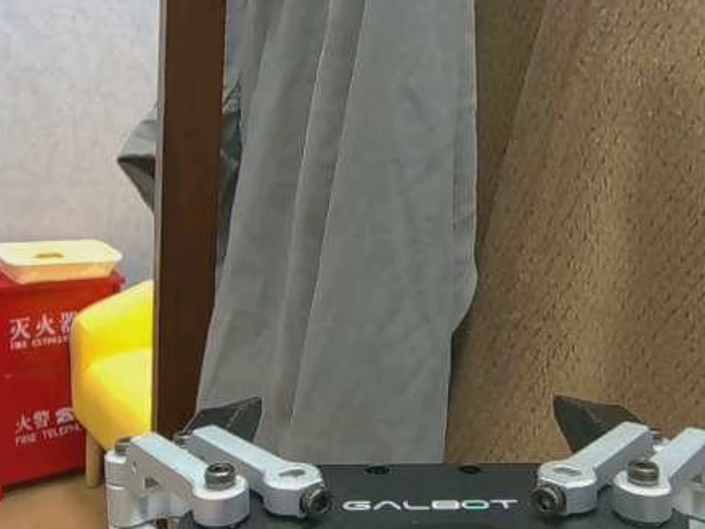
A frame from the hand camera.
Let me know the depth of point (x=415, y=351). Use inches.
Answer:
7.8 in
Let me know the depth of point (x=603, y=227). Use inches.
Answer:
8.8 in
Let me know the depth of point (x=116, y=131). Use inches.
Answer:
60.0 in
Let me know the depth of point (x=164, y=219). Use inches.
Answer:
15.6 in
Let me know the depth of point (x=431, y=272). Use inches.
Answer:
7.8 in
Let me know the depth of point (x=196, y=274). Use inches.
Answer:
15.9 in
